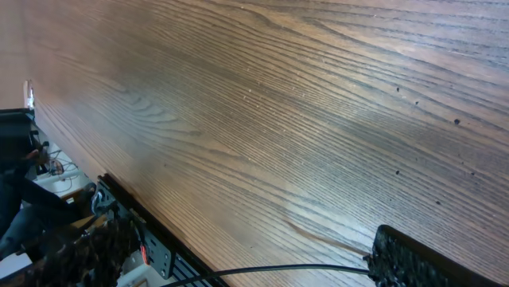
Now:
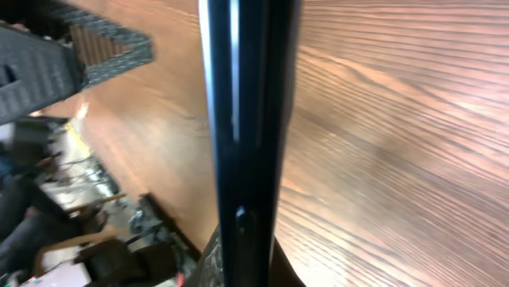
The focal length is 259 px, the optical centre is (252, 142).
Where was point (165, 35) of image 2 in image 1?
[83, 2]
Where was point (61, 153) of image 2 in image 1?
[48, 142]
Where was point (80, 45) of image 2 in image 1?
out of view
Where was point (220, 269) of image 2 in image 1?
on the gripper
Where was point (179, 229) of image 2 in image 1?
[138, 203]
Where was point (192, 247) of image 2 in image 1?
[149, 219]
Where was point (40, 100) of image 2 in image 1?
moved
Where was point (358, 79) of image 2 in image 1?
[264, 25]
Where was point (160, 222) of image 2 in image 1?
[114, 199]
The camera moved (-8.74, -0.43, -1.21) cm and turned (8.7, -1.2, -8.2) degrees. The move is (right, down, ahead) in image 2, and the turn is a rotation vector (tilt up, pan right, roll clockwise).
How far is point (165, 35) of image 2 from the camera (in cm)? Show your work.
Match in image 1: (83, 2)
Lens distortion: small
Without the rotation = (83, 2) rotated by (-8.7, 1.2, 8.2) degrees = (119, 31)
Parallax in x = 119 - 165 = -46 px
Pixels from centre = 119 - 252 = -133 px
Depth = (focal length * move right - pixels from centre * move ahead) / parallax = (259 * (-8.74) - (-133) * (-1.21)) / (-46) = (-2263.66 - 160.93) / (-46) = -2424.59 / (-46) = 52.7 cm
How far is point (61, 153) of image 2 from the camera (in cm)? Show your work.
Match in image 1: (48, 142)
Lens distortion: small
Without the rotation = (48, 142) rotated by (-8.7, 1.2, 8.2) degrees = (55, 153)
Parallax in x = 55 - 61 = -6 px, too small to triangulate
Estimated depth ~ 330.2 cm
